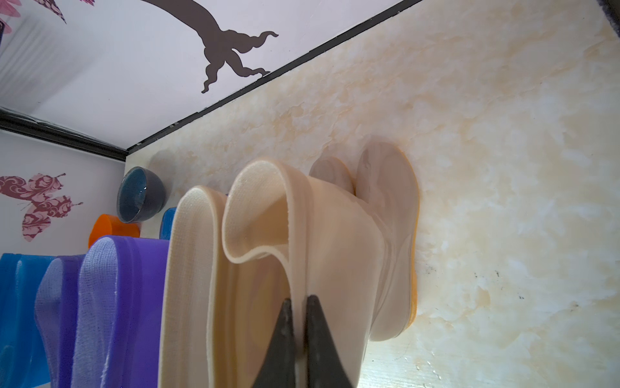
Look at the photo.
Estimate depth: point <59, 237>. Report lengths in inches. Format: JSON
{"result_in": 24.8}
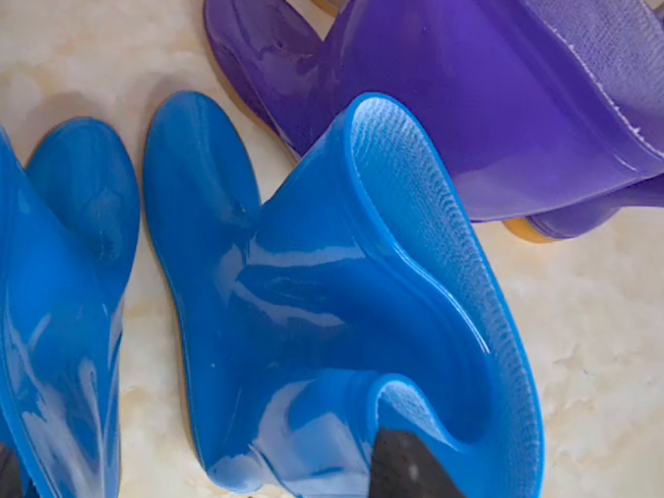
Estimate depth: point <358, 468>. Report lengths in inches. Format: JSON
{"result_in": 9.0}
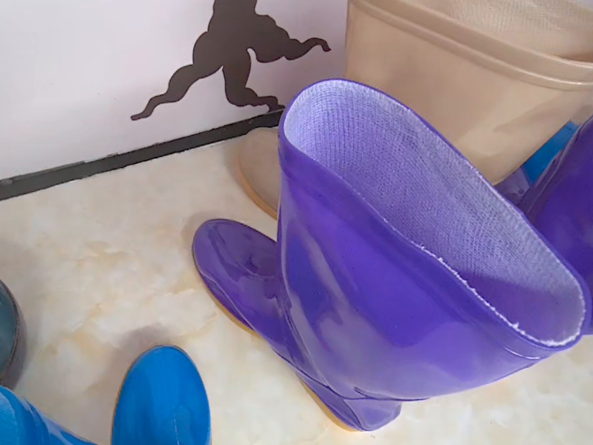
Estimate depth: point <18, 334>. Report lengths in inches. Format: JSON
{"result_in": 14.6}
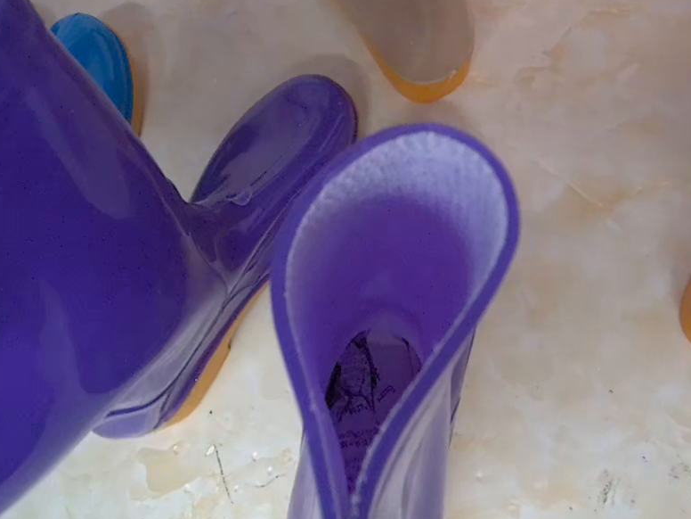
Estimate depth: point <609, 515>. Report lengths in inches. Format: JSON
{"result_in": 13.6}
